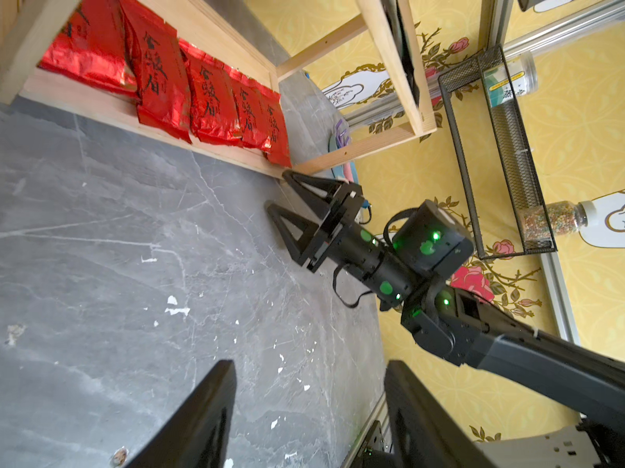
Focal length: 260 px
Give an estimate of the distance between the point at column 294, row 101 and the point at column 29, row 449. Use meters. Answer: 0.53 m
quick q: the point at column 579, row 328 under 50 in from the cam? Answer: Yes
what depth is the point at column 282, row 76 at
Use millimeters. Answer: 421 mm
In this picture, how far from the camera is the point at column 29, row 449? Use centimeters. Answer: 15 cm
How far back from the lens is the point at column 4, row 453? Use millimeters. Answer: 139 mm
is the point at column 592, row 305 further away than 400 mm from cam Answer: Yes
